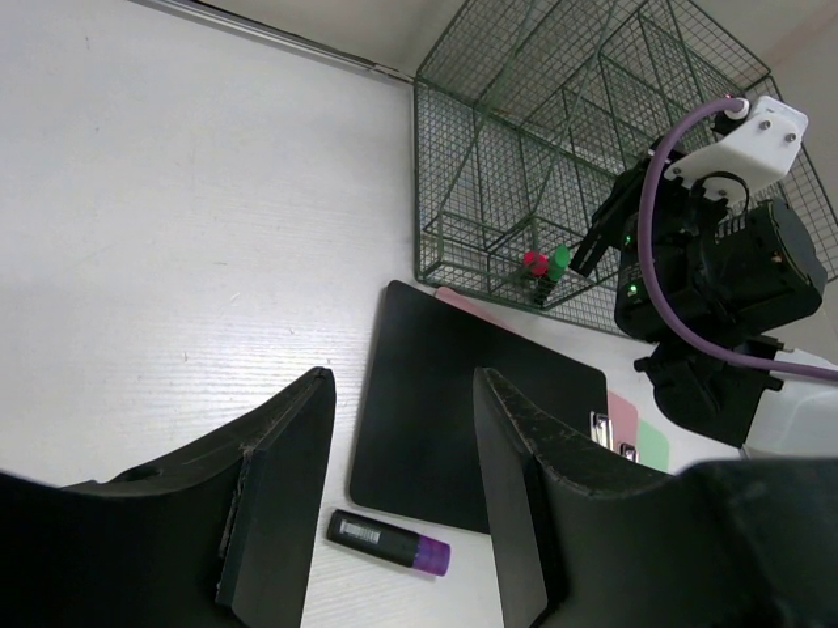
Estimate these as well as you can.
If someone blew on the green cap seen at [559, 261] from the side facing away from the middle of the photo, which way would it drift in the image, right or left?

left

Where would you grab the green cap seen at [559, 261], its left or right side, to pull it out toward the nearest side edge of the image?

right

